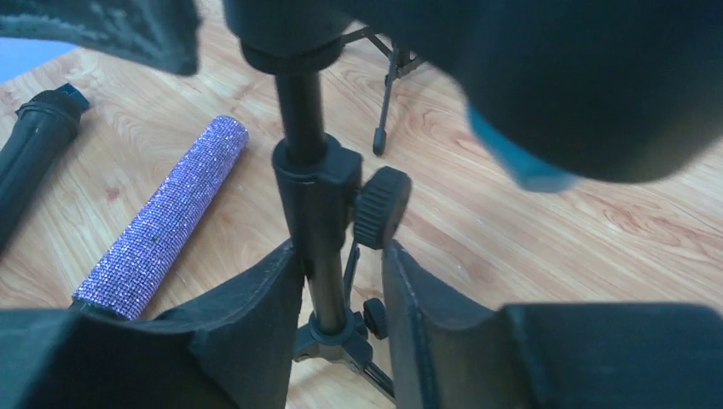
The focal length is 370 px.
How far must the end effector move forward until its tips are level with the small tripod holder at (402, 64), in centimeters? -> 25.4 centimeters
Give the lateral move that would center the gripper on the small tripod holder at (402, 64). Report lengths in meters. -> right 0.049 meters
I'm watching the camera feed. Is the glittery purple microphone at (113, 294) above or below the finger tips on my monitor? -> below
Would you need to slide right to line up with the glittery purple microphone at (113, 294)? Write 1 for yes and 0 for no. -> 0
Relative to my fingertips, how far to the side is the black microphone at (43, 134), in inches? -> left 12.1 inches
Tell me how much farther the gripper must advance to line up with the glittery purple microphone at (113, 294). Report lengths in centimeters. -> 1.9 centimeters
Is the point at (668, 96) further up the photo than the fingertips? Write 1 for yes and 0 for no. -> 1
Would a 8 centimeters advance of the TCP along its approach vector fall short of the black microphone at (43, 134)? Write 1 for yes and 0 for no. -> 1
